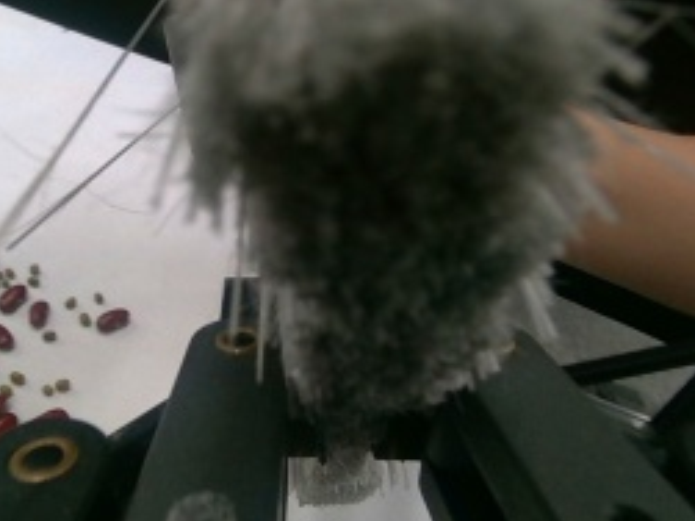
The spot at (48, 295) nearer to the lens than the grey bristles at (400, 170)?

no

